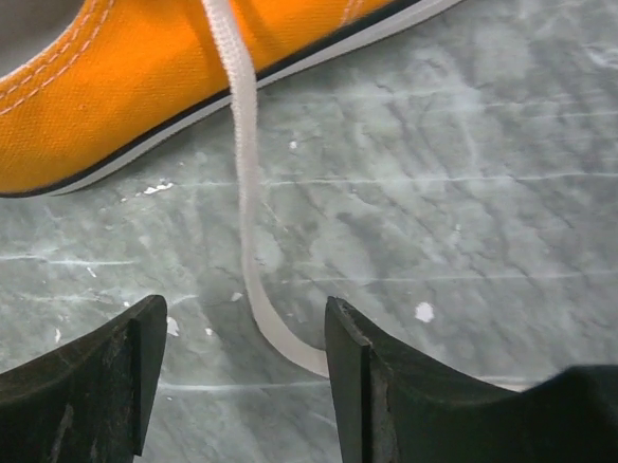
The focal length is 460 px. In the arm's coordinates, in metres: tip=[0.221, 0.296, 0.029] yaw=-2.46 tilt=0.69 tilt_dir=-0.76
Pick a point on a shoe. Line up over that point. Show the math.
Shoe: at (2, 97)
Going straight down, the gripper lands at: (253, 291)
Offset right in the image: about -0.053 m
Offset up in the image: about 0.062 m
Image right, in the arm's axes = (cos(yaw), sin(yaw)) = (cos(-2.46), sin(-2.46)) = (-0.777, -0.630)
Image up, in the arm's axes = (-sin(yaw), cos(yaw)) = (0.630, -0.777)
Move = offset right * image right + offset up * image up = -0.053 * (-0.777, -0.630) + 0.062 * (0.630, -0.777) = (0.080, -0.015) m
New position = tip + move = (0.221, 0.296) + (0.080, -0.015) = (0.301, 0.281) m
Distance to move = sqrt(0.080^2 + (-0.015)^2) = 0.081 m
Already lined up (within 0.02 m)? 0.081 >= 0.02, so no
